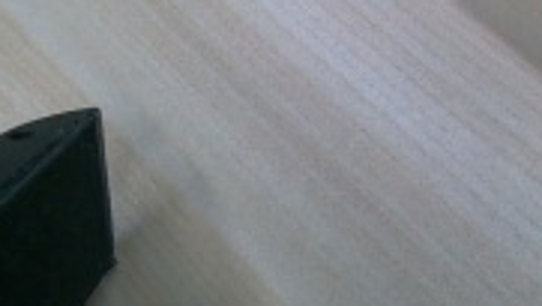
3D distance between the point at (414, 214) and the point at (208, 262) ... 3 cm
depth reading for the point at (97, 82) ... 11 cm
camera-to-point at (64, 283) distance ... 8 cm
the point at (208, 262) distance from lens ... 10 cm
